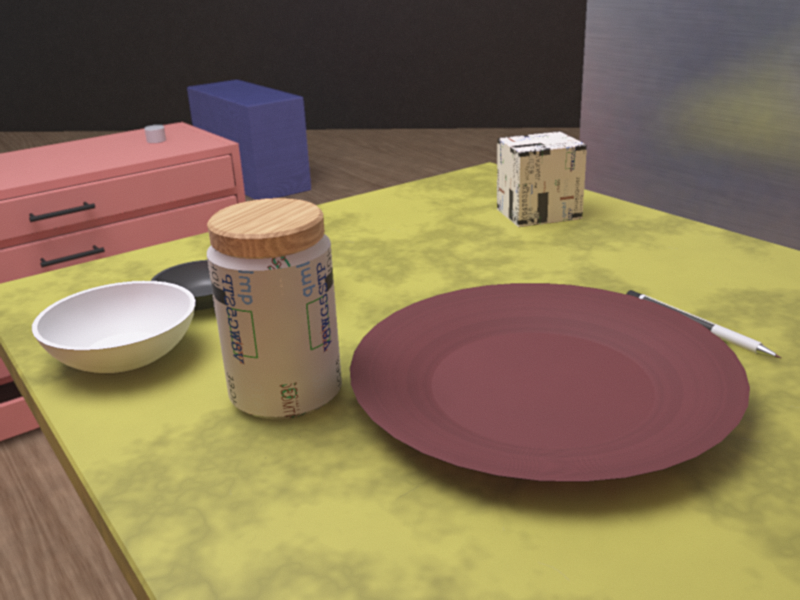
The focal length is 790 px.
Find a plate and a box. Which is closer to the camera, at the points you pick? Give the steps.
Plate: at (549, 381), depth ≈ 51.5 cm
Box: at (541, 178), depth ≈ 77.6 cm
Depths: 51.5 < 77.6
Answer: plate
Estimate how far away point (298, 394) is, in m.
0.483
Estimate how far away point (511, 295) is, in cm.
60.6
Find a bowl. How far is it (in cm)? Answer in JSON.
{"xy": [115, 325], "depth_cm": 60.5}
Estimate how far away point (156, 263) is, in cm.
74.2
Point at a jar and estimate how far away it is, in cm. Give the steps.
Pixel: (275, 306)
Opposite edges: (264, 199), (284, 418)
Apparent span = √((284 − 264)² + (418 − 199)²) = 220 px
True span ≈ 13.5 cm
Distance from the camera = focal length × true span / apparent span = 790 × 13.5 / 220 = 48.5 cm
